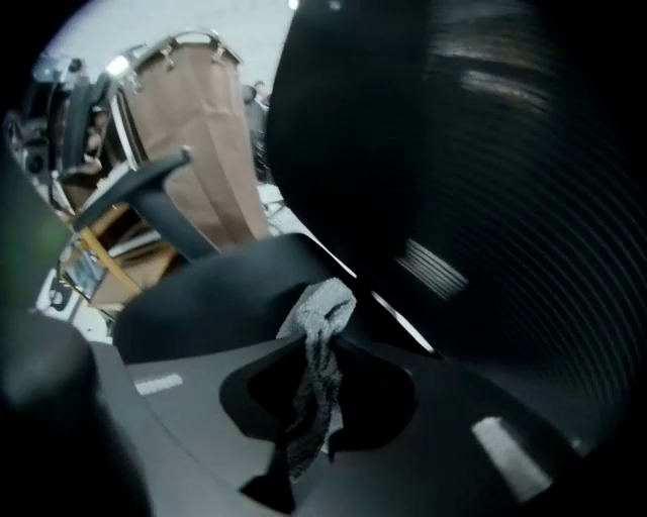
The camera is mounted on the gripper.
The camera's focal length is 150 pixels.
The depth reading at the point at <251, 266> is 22.6 cm.
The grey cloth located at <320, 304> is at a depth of 10.4 cm.
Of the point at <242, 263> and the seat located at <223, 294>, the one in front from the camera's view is the seat located at <223, 294>.
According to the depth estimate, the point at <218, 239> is 57.2 cm from the camera.
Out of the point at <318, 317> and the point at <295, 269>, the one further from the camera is the point at <295, 269>.
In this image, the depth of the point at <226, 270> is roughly 21.6 cm.
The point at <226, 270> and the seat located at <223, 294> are 4.4 cm apart.
